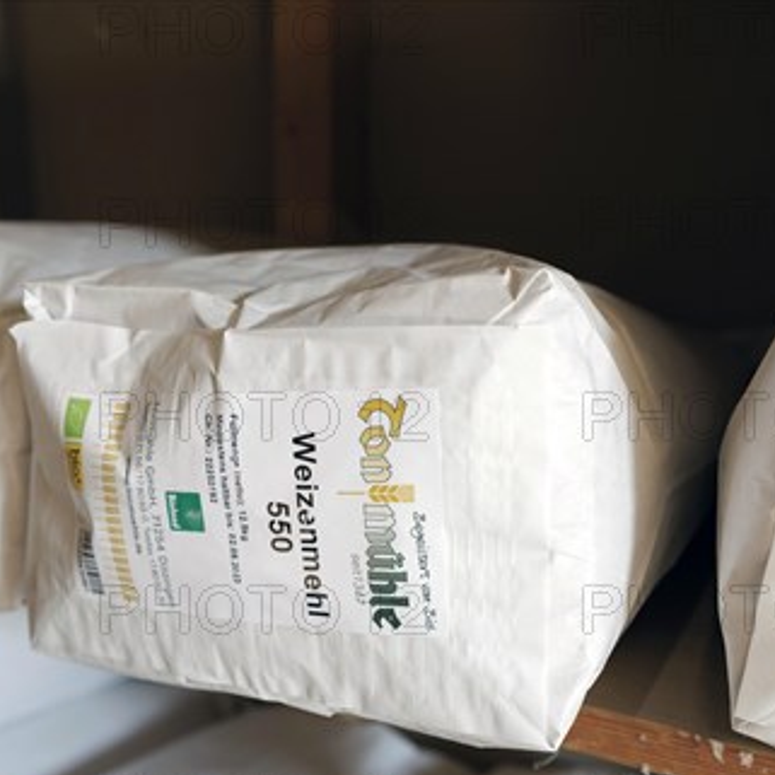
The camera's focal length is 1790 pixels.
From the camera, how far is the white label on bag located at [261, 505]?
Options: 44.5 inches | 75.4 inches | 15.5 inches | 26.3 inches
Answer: 26.3 inches
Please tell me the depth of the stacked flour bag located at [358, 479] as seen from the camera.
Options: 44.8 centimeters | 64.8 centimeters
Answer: 64.8 centimeters
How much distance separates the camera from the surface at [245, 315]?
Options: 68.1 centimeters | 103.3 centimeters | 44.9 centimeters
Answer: 68.1 centimeters
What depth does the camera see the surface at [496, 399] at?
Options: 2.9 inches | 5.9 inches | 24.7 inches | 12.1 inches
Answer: 24.7 inches
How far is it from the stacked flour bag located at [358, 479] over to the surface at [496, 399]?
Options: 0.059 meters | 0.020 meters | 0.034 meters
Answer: 0.059 meters
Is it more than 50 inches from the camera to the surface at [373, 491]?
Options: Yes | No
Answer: No
